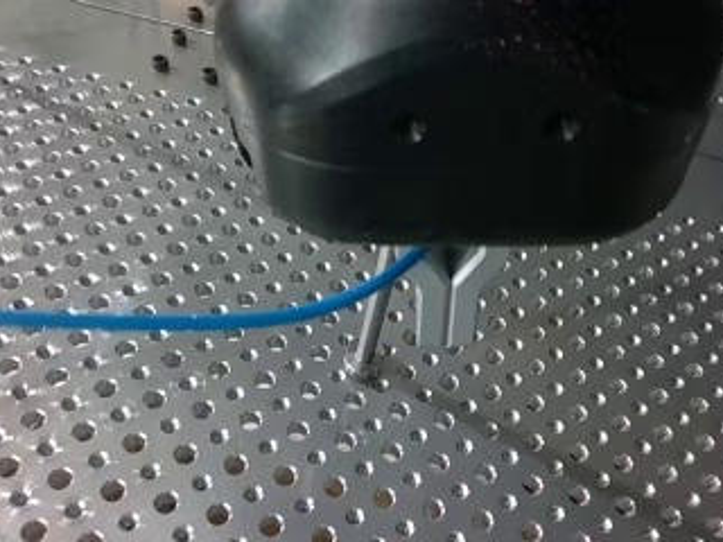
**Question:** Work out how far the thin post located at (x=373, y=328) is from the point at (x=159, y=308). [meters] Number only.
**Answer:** 0.100

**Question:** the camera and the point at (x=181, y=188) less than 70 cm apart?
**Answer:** yes

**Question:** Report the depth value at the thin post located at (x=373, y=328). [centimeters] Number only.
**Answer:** 28.4

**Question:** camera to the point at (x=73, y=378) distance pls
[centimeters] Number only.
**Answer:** 28.6

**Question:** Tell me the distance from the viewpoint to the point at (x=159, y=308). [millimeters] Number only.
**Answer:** 313

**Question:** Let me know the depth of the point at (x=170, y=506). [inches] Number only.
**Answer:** 10.4

